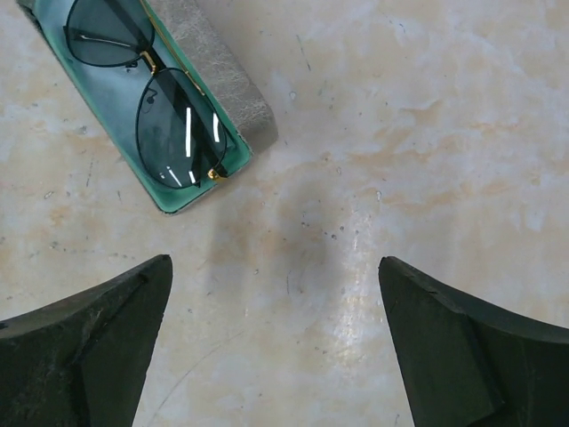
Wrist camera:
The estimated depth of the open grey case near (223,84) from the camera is 13.9 cm.
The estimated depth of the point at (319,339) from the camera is 22.7 cm.
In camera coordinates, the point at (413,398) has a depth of 11.2 cm.
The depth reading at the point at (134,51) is 21.0 cm.
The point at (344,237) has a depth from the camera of 22.5 cm.
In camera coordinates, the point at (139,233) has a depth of 22.3 cm.
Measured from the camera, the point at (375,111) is 22.3 cm away.
